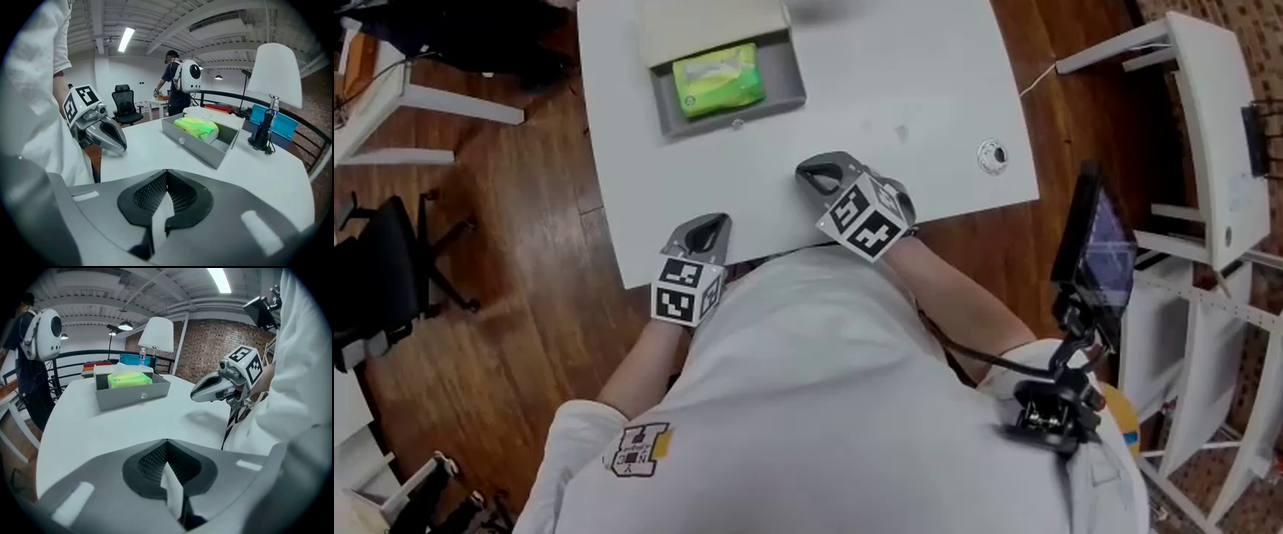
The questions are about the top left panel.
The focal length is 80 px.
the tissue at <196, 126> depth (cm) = 21.8
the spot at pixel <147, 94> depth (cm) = 343.7
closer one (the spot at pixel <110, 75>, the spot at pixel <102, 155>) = spot at pixel <102, 155>
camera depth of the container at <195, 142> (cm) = 19.4
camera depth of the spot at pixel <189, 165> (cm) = 18.1
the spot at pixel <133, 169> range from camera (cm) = 17.1
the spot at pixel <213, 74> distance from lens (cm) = 410.7
